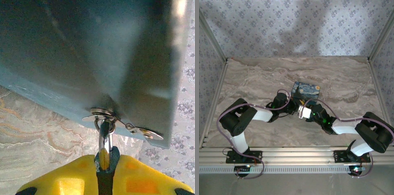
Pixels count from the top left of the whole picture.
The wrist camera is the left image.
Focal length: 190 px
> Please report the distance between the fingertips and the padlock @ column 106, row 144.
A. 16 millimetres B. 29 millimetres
A
